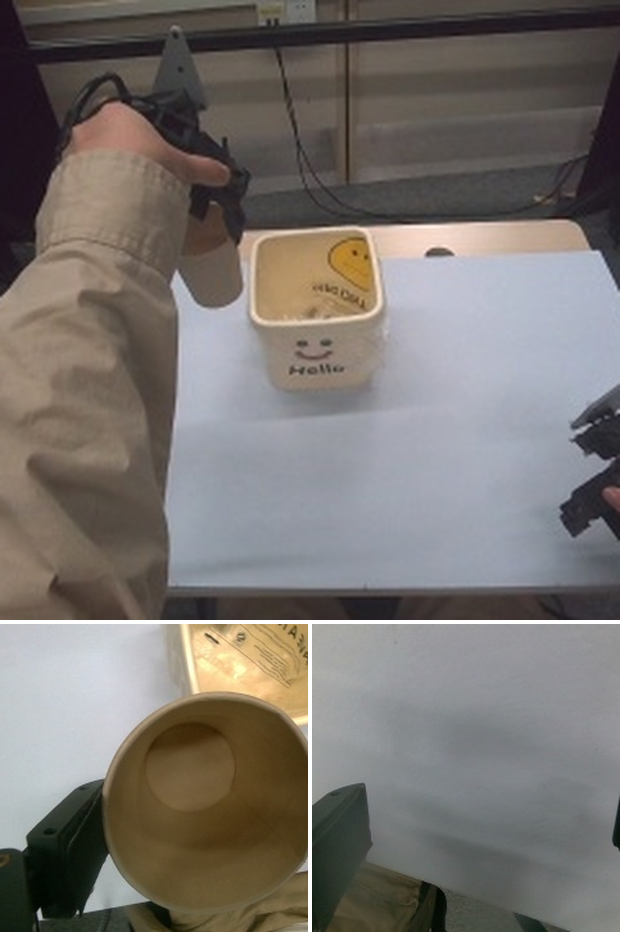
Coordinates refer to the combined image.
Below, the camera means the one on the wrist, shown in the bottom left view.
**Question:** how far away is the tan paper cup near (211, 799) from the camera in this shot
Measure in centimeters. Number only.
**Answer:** 15.2

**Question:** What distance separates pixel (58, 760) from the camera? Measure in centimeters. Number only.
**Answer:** 38.2

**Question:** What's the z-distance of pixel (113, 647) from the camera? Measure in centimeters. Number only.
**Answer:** 35.4

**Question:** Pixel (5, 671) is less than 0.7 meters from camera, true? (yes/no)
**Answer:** yes

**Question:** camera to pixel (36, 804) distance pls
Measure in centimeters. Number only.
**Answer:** 39.4

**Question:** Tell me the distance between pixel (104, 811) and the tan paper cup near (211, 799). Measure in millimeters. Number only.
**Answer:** 84

